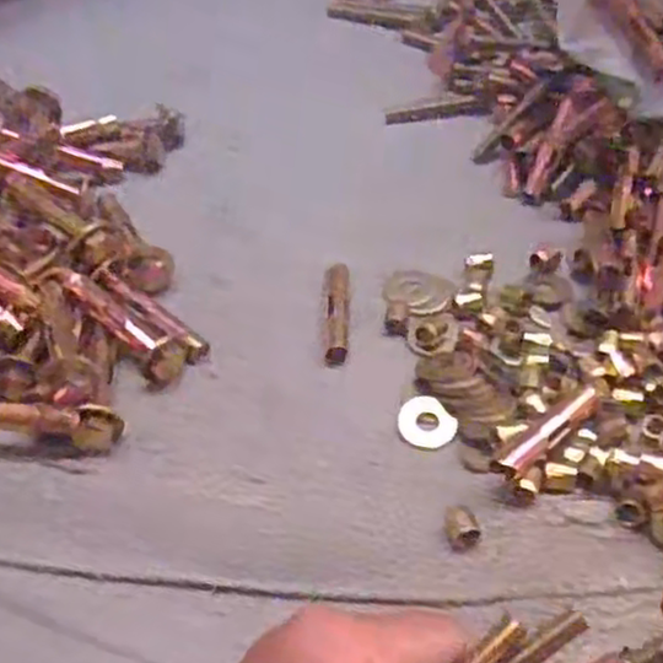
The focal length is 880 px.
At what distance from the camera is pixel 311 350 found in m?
0.345

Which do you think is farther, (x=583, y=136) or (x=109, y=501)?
(x=583, y=136)

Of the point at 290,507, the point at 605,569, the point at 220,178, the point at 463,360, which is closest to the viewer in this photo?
the point at 605,569

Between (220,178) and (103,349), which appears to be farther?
(220,178)

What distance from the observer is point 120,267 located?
35.7cm

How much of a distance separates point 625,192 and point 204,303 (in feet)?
0.595

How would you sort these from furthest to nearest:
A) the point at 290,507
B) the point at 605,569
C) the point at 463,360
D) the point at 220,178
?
the point at 220,178
the point at 463,360
the point at 290,507
the point at 605,569

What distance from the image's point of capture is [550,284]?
357 mm

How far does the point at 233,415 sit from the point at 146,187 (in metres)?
0.143

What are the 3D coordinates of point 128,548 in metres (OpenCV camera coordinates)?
(-0.067, 0.071, 0.286)

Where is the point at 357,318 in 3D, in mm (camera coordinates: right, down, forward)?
(11, -5, 351)

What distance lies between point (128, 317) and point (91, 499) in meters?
0.073

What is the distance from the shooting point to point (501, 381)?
1.045ft

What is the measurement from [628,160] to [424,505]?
18.0cm

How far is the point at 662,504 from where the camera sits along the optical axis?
0.887 feet

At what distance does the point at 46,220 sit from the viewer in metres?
0.373

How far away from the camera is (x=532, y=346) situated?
0.328 meters

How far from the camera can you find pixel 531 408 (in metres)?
0.306

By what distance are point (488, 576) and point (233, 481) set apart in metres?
0.093

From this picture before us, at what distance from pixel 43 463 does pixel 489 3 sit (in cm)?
34.1

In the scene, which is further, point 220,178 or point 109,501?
point 220,178

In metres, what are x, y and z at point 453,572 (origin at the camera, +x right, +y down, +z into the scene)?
(0.038, 0.076, 0.271)

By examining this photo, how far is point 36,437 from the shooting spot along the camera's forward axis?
1.010 ft
